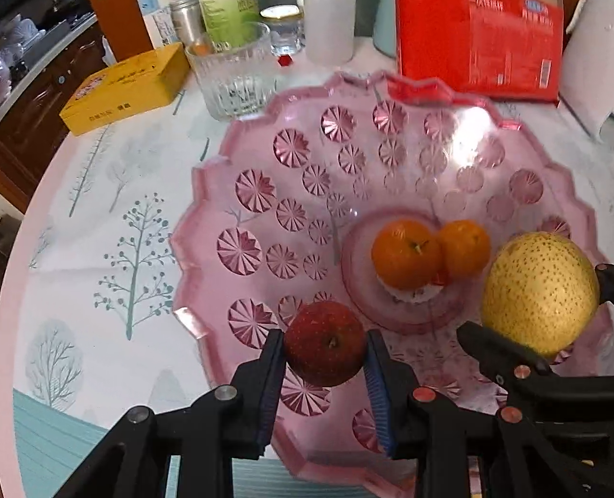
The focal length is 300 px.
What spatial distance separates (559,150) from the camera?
25.9 cm

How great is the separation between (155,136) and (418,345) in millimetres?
327

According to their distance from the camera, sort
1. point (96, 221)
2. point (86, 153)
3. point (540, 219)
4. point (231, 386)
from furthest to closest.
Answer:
point (86, 153), point (96, 221), point (540, 219), point (231, 386)

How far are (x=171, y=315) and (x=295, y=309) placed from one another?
0.318 ft

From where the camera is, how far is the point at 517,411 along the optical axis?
5.7 cm

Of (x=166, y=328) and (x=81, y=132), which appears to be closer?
(x=166, y=328)

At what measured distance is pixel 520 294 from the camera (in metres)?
0.10

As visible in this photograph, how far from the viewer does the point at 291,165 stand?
20.1 cm

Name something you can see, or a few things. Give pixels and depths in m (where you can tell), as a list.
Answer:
- yellow box [124, 88]: 0.276 m
- glass [230, 78]
- pink bowl [205, 226]: 0.155 m
- small red apple [325, 344]: 0.098 m
- red pack [477, 31]

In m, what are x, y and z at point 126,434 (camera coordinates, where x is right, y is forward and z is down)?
(-0.047, 0.053, 0.046)

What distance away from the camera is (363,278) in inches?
7.90

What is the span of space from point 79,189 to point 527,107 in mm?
587

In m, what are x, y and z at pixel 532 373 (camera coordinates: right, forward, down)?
(0.083, 0.078, 0.045)

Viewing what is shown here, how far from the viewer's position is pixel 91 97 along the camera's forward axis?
0.908 ft

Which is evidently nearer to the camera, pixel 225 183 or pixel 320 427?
pixel 320 427

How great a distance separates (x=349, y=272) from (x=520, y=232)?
138mm

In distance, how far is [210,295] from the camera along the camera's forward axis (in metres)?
0.14

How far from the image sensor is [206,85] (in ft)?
0.79
